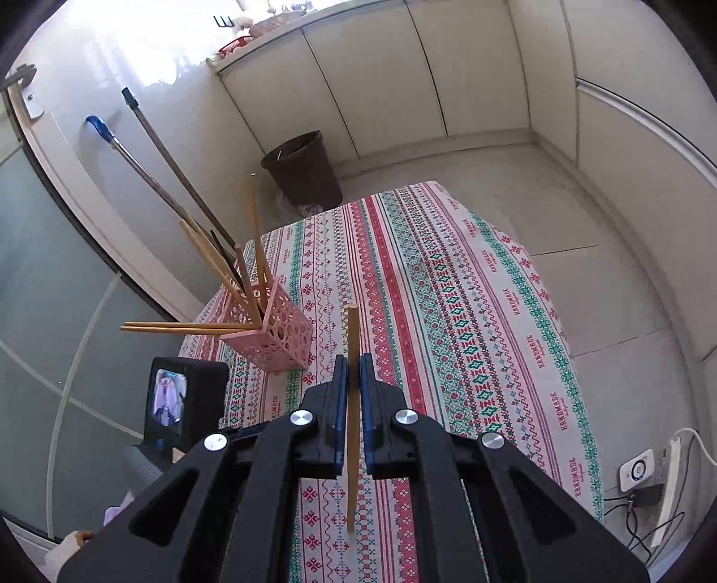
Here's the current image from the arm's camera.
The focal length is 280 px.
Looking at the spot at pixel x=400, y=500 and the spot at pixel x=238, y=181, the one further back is the spot at pixel x=238, y=181.
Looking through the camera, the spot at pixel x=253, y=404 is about 13.0 inches away.
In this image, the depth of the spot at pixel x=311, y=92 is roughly 34.6 inches.
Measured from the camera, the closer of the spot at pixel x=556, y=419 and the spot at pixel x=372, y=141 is the spot at pixel x=556, y=419.
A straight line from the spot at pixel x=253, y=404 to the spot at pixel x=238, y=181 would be 35.2 inches long.
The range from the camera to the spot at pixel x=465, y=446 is 2.6 inches.
